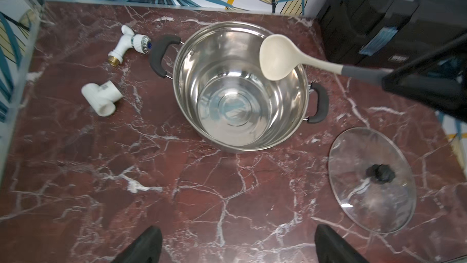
The white tee fitting at (x=103, y=95) is located 40 centimetres from the end effector's fingertips.
The remaining forward travel before the fingers are even with the spoon at (x=280, y=55) is 29 centimetres.
From the fingertips, the distance to the pot at (x=246, y=111) comes to 36 centimetres.
In the photo, the spoon at (x=280, y=55) is found to the right of the gripper.
